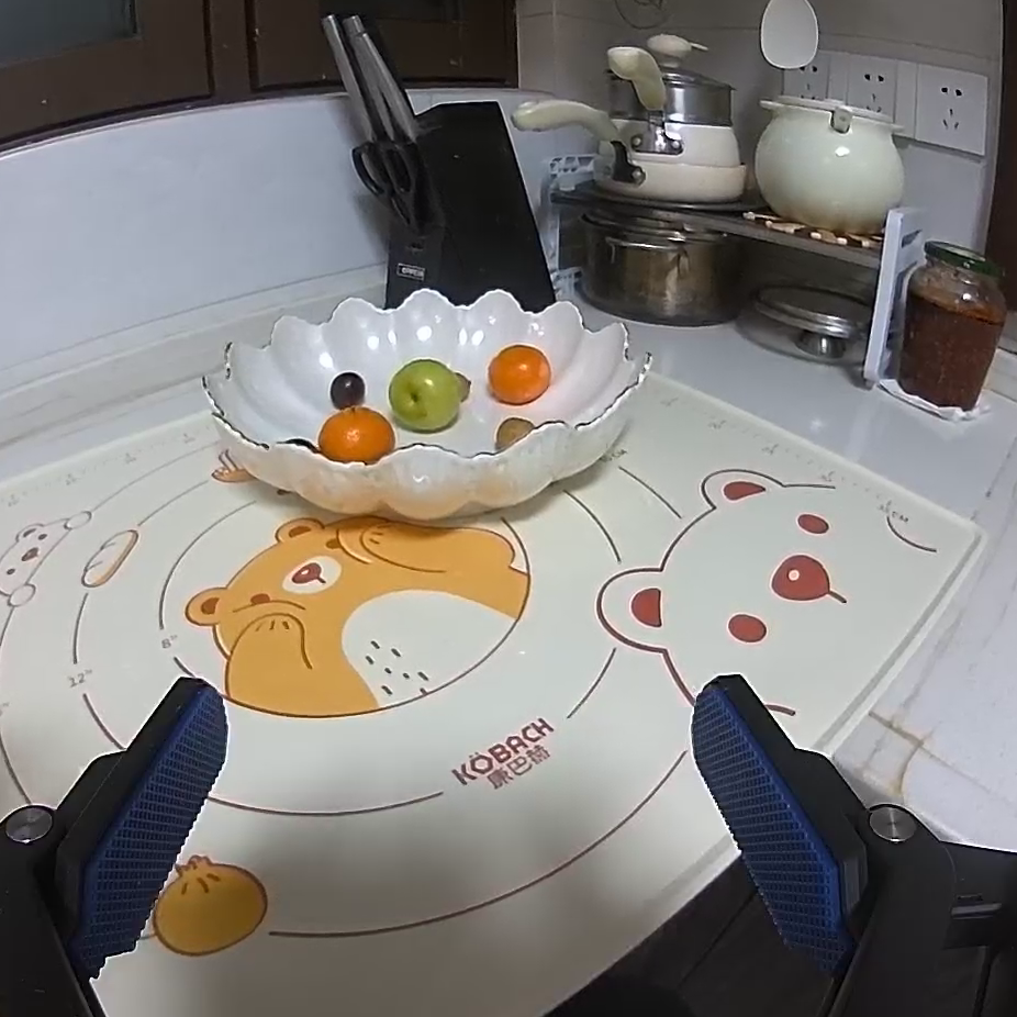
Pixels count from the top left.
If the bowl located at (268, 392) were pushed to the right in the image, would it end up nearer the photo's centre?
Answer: yes
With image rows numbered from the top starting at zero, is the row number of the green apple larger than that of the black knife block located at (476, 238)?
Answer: yes
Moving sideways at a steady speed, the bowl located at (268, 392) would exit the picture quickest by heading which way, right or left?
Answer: left
